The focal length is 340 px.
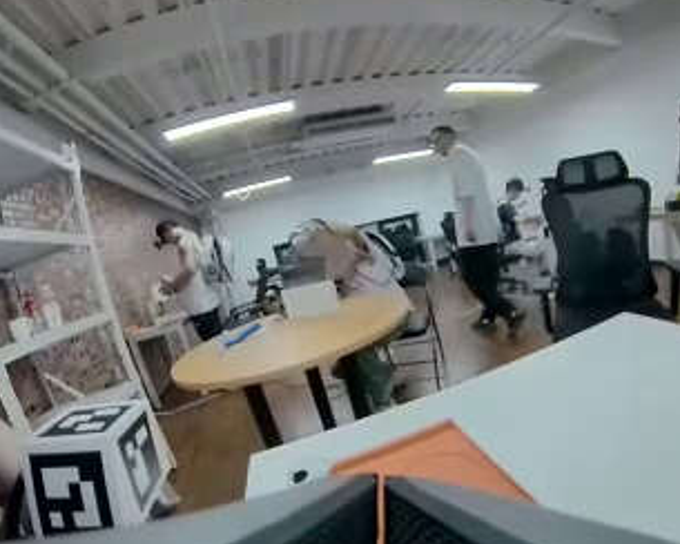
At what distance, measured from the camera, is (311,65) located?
344.3 cm

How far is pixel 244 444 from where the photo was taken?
1.90 m

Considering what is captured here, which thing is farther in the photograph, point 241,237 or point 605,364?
point 241,237

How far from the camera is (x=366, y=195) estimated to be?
5.18 meters

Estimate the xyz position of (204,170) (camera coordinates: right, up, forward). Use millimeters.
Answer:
(-2052, 1541, 4993)

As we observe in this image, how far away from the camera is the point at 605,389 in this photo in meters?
0.36

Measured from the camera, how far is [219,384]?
91.2cm

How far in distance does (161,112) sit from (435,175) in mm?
3838

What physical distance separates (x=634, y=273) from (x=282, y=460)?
1.52m

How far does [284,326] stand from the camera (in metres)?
1.40

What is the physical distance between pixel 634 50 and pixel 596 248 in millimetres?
3374

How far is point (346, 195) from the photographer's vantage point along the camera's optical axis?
520.7 cm

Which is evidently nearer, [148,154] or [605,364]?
[605,364]

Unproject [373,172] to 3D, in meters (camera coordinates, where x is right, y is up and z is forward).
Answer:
(0.496, 1.551, 5.196)

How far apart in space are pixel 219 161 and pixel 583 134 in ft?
16.38

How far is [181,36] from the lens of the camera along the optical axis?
2.33 m

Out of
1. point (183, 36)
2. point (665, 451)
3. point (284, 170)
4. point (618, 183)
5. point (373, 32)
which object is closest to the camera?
point (665, 451)

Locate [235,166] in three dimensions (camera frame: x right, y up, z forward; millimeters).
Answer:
(-1583, 1599, 5035)

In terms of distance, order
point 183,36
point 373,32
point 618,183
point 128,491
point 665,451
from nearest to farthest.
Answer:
point 128,491 < point 665,451 < point 618,183 < point 183,36 < point 373,32

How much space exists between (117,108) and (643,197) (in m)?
4.41

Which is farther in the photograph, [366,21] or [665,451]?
[366,21]

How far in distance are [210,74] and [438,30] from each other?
90.61 inches

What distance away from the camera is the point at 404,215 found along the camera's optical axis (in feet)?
16.65
